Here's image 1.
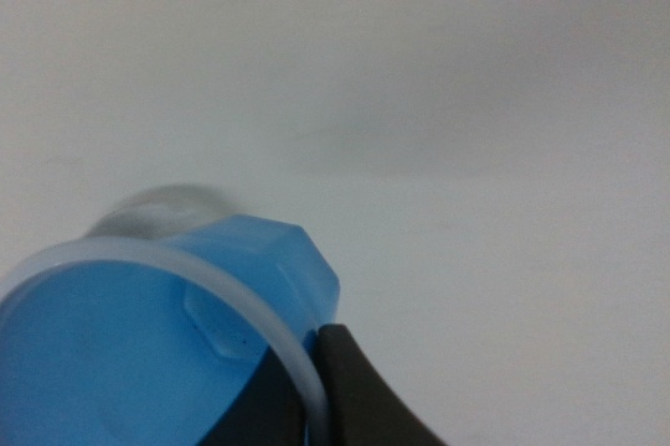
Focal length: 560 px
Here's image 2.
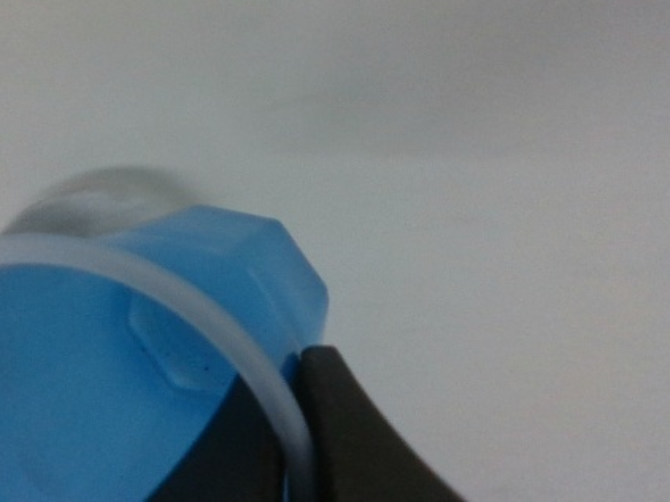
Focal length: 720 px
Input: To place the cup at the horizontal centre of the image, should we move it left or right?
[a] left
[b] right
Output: [b] right
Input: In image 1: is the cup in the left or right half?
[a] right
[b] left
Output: [b] left
